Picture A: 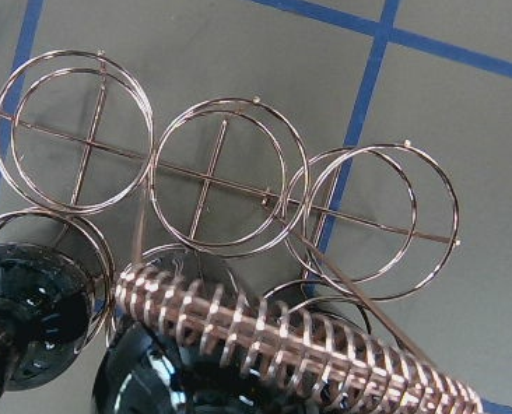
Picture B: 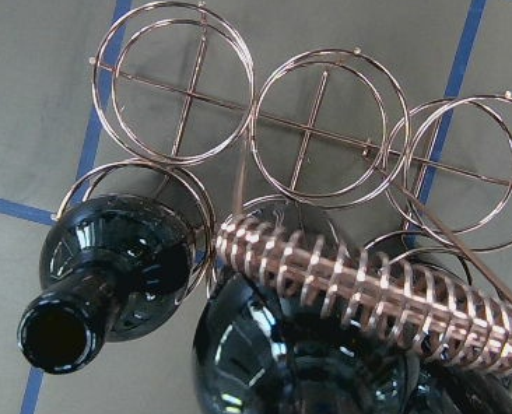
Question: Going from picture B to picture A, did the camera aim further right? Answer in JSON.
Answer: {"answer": "yes"}

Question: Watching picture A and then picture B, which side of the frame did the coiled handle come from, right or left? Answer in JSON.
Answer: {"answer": "left"}

